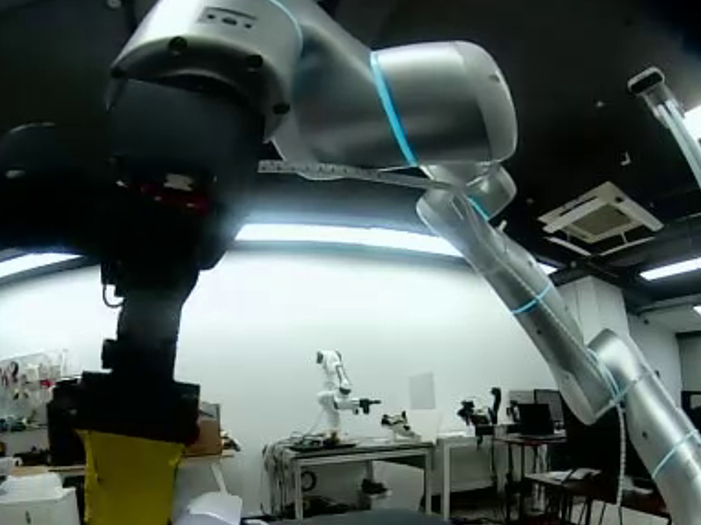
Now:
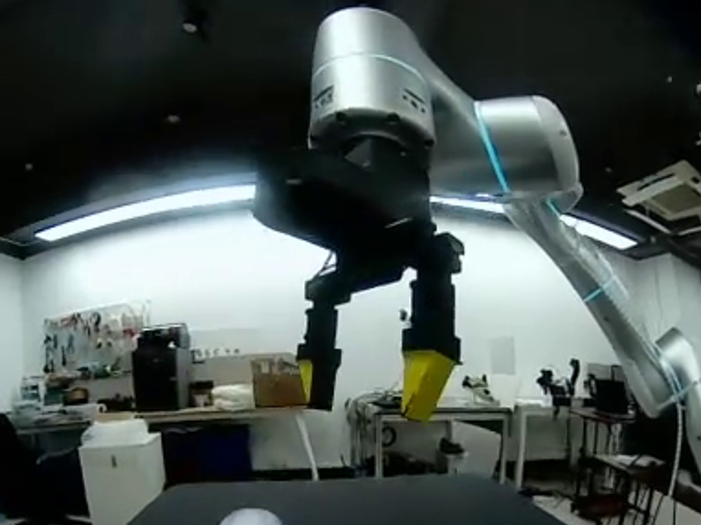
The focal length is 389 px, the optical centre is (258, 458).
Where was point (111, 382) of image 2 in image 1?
[26, 435]
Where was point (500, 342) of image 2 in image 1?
[418, 378]
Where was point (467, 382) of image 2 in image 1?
[385, 420]
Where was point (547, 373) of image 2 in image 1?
[468, 404]
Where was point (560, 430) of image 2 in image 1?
[485, 459]
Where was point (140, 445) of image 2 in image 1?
[54, 500]
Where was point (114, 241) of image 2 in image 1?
[34, 287]
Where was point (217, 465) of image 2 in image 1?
hidden
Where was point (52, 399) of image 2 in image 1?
out of view
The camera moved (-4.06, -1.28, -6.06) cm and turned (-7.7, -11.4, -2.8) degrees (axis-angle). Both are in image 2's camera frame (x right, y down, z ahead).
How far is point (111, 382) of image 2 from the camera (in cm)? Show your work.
Match in image 1: (26, 435)
Lens distortion: too large to triangulate
Depth by eye ~ 327.3 cm
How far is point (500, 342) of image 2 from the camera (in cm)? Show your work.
Match in image 1: (418, 378)
Lens distortion: too large to triangulate
Depth by eye ~ 250.8 cm
